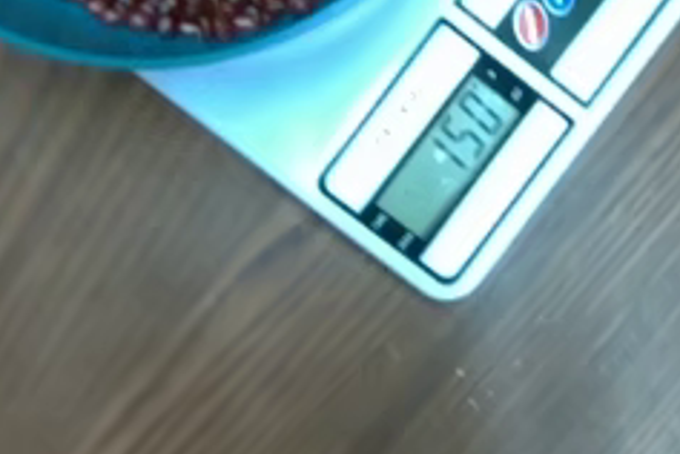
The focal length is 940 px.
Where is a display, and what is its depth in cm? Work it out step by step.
Location: (440, 168)
Endpoints: (399, 223), (497, 92)
Size in pixels = √((497 − 399)² + (223 − 92)²) = 164 px
True size ≈ 5.3 cm
Distance = focal length × true size ÷ size in pixels = 940 × 5.3 ÷ 164 = 30.4 cm
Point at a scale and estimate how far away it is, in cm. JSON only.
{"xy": [414, 116], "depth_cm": 29.9}
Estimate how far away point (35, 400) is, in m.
0.315
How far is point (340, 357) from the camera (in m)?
0.316
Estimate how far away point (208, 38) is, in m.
0.271
